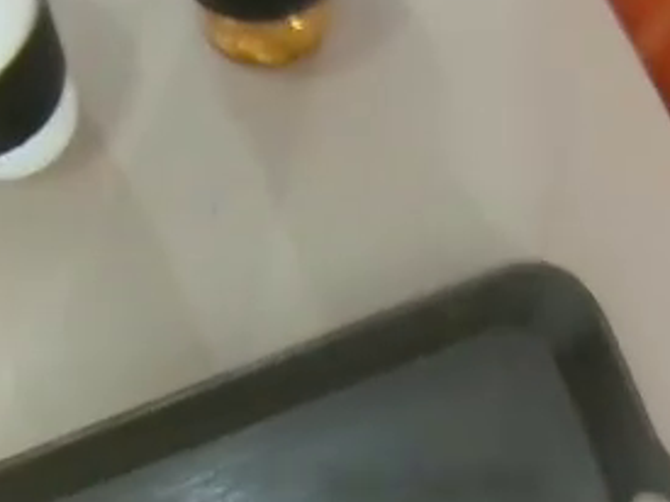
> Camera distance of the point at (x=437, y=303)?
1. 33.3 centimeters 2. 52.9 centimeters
1
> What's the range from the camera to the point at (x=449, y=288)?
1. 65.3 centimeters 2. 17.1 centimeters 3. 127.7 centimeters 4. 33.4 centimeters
4
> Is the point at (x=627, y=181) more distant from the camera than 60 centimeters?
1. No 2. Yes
1
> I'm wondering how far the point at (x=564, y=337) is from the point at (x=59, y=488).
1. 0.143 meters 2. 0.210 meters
2
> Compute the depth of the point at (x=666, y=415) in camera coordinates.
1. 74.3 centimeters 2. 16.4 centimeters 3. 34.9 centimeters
3
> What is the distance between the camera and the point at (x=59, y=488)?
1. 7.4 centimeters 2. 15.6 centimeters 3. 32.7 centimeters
3
